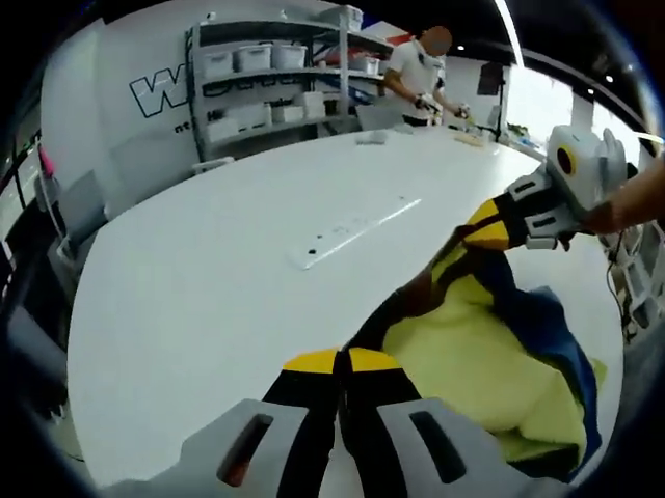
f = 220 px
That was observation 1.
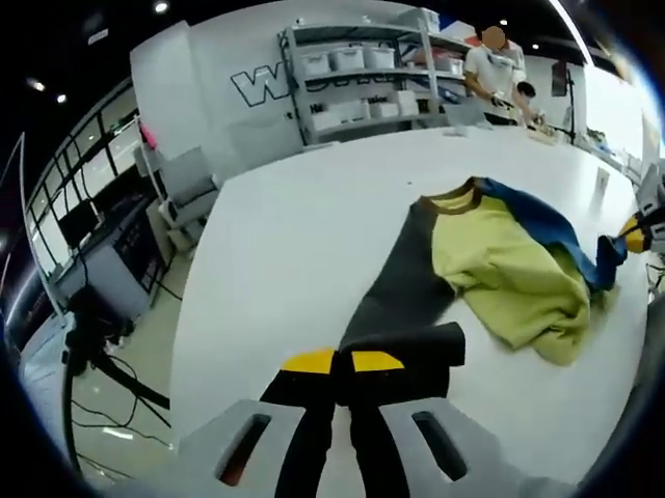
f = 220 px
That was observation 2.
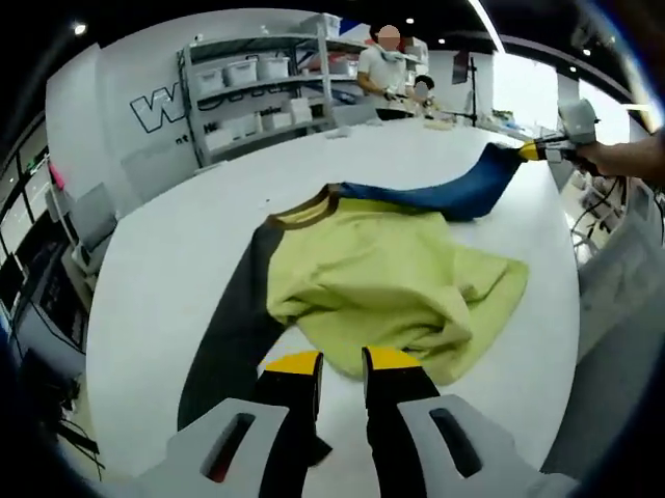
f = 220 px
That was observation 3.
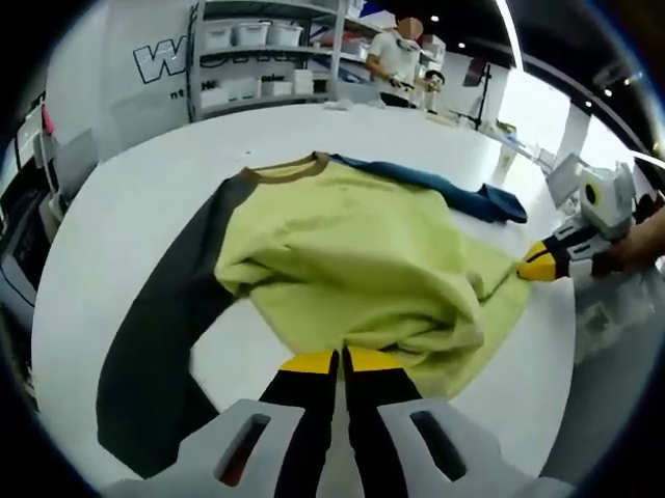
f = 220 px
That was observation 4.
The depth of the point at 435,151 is 50.2 cm.
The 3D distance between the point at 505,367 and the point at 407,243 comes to 13.6 cm.
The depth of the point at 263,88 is 176.4 cm.
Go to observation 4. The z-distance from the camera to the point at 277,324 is 13.8 cm.
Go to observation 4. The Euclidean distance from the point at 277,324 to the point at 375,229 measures 9.3 cm.
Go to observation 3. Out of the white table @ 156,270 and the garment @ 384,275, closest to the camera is the garment.
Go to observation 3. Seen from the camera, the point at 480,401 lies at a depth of 12.1 cm.
